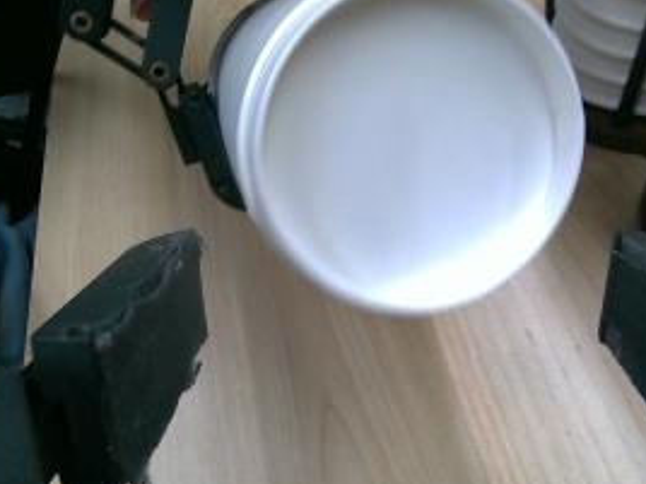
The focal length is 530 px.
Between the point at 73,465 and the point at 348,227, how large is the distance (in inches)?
2.55

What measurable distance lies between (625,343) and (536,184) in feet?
0.127

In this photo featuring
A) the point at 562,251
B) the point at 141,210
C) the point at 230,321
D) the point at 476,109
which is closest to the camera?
the point at 476,109

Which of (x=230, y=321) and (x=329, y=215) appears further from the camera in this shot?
(x=230, y=321)

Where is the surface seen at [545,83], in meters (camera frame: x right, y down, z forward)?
(0.046, -0.033, 0.105)

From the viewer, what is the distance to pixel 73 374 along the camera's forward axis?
0.216ft

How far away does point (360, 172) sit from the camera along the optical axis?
10.9cm

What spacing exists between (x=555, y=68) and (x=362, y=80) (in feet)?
0.129

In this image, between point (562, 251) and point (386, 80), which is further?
point (562, 251)

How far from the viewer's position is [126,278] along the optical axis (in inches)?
3.17

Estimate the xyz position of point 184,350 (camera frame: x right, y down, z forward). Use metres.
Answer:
(-0.023, 0.018, 0.089)

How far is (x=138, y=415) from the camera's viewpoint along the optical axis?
0.074 metres

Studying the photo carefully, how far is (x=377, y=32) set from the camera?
100 millimetres

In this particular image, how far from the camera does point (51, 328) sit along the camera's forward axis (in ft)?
0.221

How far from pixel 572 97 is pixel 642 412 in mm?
122

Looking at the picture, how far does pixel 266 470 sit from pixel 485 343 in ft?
0.303

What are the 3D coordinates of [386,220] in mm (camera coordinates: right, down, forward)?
(14, -5, 112)

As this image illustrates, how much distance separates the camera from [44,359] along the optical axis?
0.216 feet

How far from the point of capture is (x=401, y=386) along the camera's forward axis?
19.4 centimetres

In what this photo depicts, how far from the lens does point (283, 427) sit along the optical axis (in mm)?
197

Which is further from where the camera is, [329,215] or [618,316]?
[329,215]

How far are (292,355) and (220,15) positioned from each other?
0.849ft

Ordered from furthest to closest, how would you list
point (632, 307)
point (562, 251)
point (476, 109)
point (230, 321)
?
point (230, 321), point (562, 251), point (476, 109), point (632, 307)
